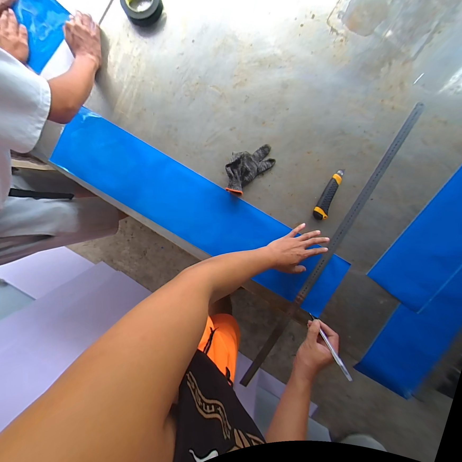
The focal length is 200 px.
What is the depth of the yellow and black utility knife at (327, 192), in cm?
59.1
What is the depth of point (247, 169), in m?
0.566
